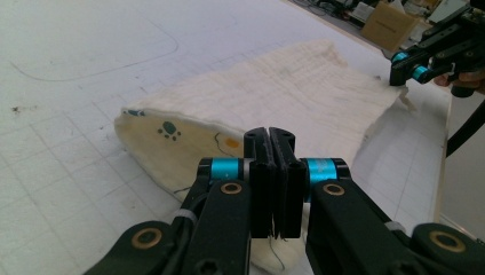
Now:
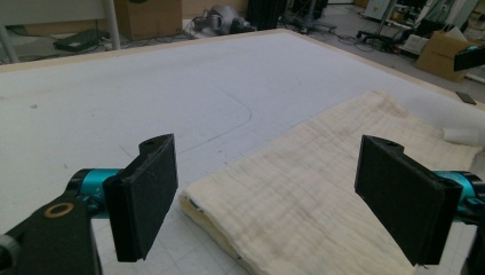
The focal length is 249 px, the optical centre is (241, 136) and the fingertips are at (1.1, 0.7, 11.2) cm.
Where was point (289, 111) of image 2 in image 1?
[222, 47]
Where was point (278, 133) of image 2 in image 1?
[205, 66]
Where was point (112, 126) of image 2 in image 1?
[2, 42]
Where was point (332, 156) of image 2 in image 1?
[272, 89]
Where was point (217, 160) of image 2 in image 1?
[133, 85]
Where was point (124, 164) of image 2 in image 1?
[15, 81]
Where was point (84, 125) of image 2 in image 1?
out of view
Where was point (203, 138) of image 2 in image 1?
[119, 63]
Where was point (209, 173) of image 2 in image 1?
[122, 96]
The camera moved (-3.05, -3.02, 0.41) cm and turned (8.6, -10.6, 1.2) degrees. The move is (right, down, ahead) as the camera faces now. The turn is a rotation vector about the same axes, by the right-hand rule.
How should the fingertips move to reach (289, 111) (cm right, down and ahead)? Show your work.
In image 1: (222, 47)
Lens distortion: small
Without the rotation = (222, 47) rotated by (-8.6, 10.6, -1.2) degrees = (267, 87)
Disparity in y = 87 - 111 = -24 px
Pixels from centre = 87 - 136 = -49 px
Depth = (focal length · move down - pixels from centre · move ahead) / disparity = (249 · (-3.02) - (-49) · 0.41) / (-24) = (-751.98 - (-20.09)) / (-24) = -731.89 / (-24) = 30.5 cm
Right of the camera = (x - centre x) · depth / focal length = (289 - 241) · 30.5 / 249 = 5.9 cm
Down from the camera = (y - centre y) · depth / focal length = (111 - 136) · 30.5 / 249 = -3.1 cm
Offset = (right, down, depth) - fingertips = (5.9, -3.1, 30.5) - (1.1, 0.7, 11.2) = (4.8, -3.8, 19.3) cm
Would closing now pinch that exact spot? no
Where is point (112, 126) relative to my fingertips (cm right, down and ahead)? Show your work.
In image 1: (2, 42)
Lens distortion: small
Without the rotation = (2, 42) rotated by (-8.6, 10.6, -1.2) degrees = (83, 96)
Disparity in y = 96 - 126 = -30 px
Pixels from centre = 96 - 136 = -40 px
Depth = (focal length · move down - pixels from centre · move ahead) / disparity = (249 · (-3.02) - (-40) · 0.41) / (-30) = (-751.98 - (-16.4)) / (-30) = -735.58 / (-30) = 24.5 cm
Right of the camera = (x - centre x) · depth / focal length = (112 - 241) · 24.5 / 249 = -12.7 cm
Down from the camera = (y - centre y) · depth / focal length = (126 - 136) · 24.5 / 249 = -1.0 cm
Offset = (right, down, depth) - fingertips = (-12.7, -1.0, 24.5) - (1.1, 0.7, 11.2) = (-13.8, -1.7, 13.3) cm
Would closing now pinch that exact spot? no
